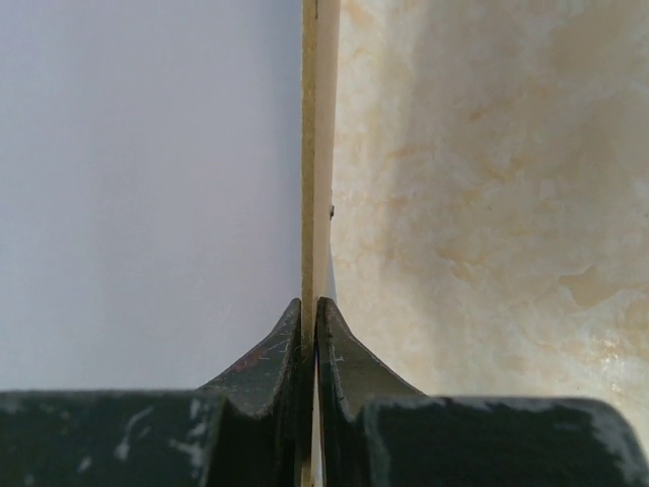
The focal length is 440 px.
As far as I can tell, the surface at <375, 371> is 0.086 m from the camera.
Between the surface at <274, 149> and the surface at <375, 371>, the distance is 0.552 m.
In camera coordinates, the surface at <186, 220> has a depth of 0.539 m.
